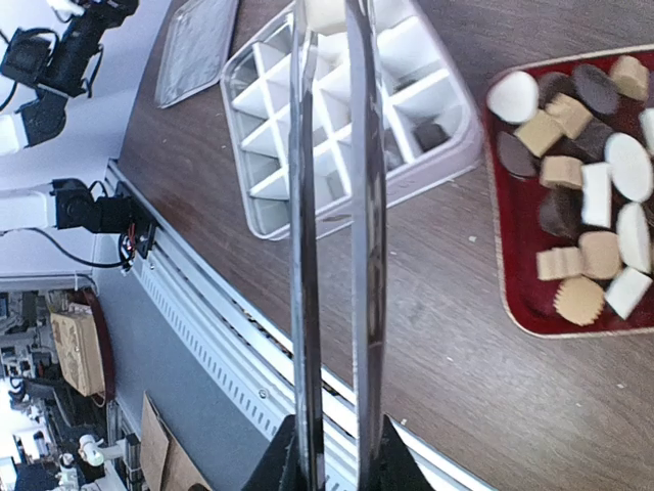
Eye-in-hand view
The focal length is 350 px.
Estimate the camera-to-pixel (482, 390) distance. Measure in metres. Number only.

0.213

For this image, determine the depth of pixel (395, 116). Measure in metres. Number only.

0.198

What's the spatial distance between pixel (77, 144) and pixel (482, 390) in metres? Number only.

0.766

